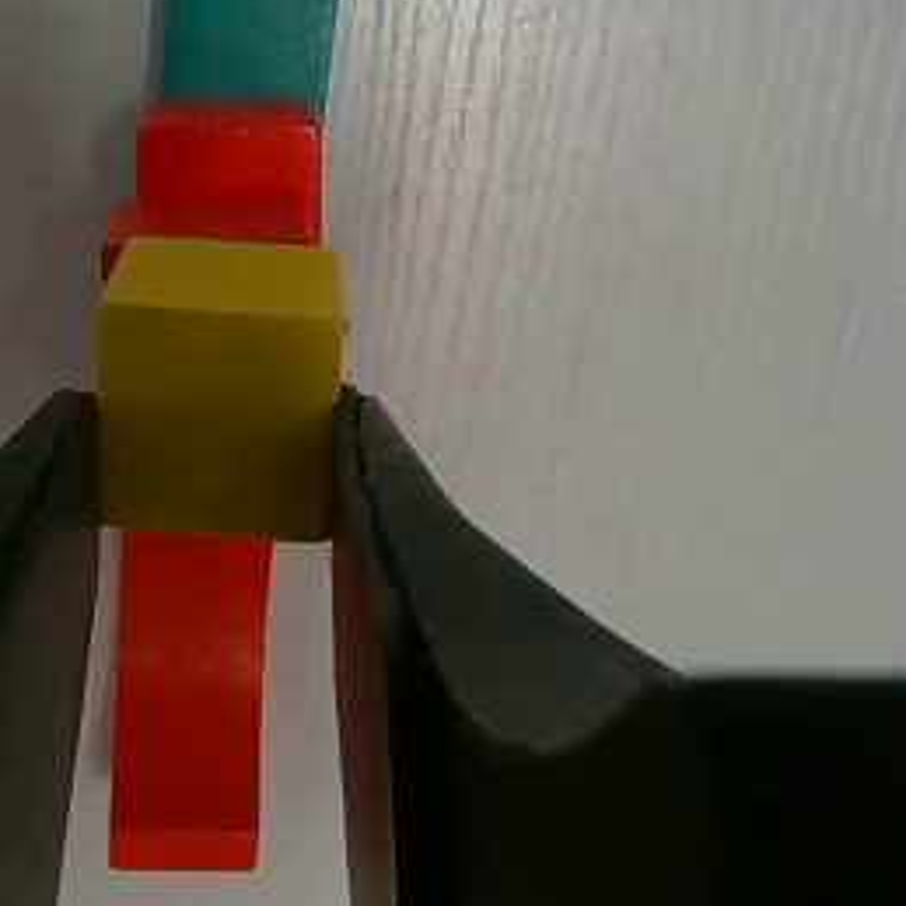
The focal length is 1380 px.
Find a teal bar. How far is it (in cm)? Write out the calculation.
Pixel: (253, 15)
Edges: (158, 13), (335, 35)
Apparent span = √((335 − 158)² + (35 − 13)²) = 178 px
Physical span ≈ 2.7 cm
Distance = focal length × physical span ÷ apparent span = 1380 × 2.7 ÷ 178 = 20.9 cm
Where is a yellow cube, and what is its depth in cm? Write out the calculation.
Pixel: (222, 376)
Edges: (207, 529), (226, 242)
Apparent span = √((226 − 207)² + (529 − 242)²) = 288 px
Physical span ≈ 3.1 cm
Distance = focal length × physical span ÷ apparent span = 1380 × 3.1 ÷ 288 = 14.9 cm
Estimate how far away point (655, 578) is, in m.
0.25
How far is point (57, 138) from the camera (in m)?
0.22
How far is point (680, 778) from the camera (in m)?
0.04
